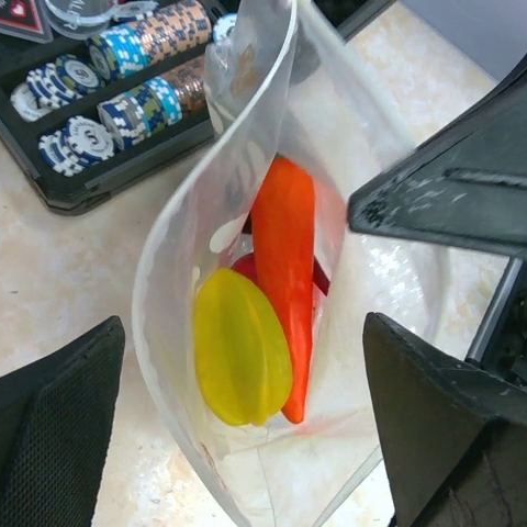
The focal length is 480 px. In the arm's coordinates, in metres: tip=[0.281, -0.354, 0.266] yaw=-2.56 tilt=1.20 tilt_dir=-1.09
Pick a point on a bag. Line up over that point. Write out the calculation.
Bag: at (295, 103)
Going straight down, the gripper lands at: (168, 383)
Gap right in the picture ≈ 0.021 m
Gap up in the picture ≈ 0.089 m
Picture right, in the arm's axes = (cos(yaw), sin(yaw)) = (cos(-2.56), sin(-2.56)) = (-0.836, -0.549)
Picture up, in the arm's axes = (-sin(yaw), cos(yaw)) = (0.549, -0.836)
Move = gap right * picture right + gap up * picture up = 0.021 * (-0.836, -0.549) + 0.089 * (0.549, -0.836) = (0.031, -0.086) m
New position = tip + move = (0.281, -0.354) + (0.031, -0.086) = (0.312, -0.440) m
Length of the move = sqrt(0.031^2 + (-0.086)^2) = 0.091 m
Lined up already (within 0.02 m)? 0.091 >= 0.02, so no
